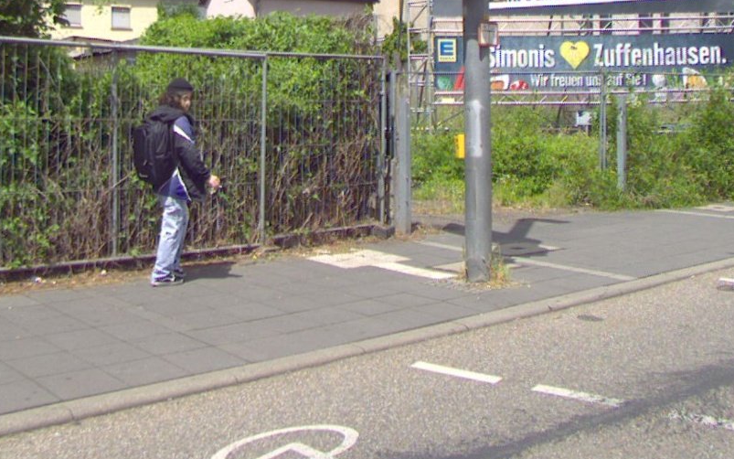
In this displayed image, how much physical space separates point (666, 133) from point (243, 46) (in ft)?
34.2

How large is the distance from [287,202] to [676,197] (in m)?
7.30

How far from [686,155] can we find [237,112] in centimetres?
876

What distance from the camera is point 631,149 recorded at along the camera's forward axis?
1416cm

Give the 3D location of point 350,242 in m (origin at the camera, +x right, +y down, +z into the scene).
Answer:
(-0.19, 0.13, 9.60)

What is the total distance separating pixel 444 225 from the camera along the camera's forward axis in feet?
36.4

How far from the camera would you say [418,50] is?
17489 millimetres

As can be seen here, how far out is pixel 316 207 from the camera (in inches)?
383

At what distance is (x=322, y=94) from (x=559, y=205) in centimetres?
524

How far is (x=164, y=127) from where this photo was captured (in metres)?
7.09

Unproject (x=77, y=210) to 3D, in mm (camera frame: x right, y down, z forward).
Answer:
(-2521, -140, 7692)

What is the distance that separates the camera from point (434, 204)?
1332 centimetres

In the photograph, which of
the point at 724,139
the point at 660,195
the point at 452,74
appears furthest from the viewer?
the point at 452,74

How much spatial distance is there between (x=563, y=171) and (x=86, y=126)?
8.54 metres

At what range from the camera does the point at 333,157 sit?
32.1 ft

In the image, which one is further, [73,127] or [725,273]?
[725,273]

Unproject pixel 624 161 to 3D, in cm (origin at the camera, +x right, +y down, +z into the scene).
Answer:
(379, -102, 1416)

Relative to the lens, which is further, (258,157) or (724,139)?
(724,139)

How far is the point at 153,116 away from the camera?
7.13m

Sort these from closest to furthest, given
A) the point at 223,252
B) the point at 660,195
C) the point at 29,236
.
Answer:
1. the point at 29,236
2. the point at 223,252
3. the point at 660,195

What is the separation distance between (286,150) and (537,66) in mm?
9406

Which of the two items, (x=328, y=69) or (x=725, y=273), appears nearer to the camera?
(x=725, y=273)

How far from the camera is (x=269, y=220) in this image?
9.04 m
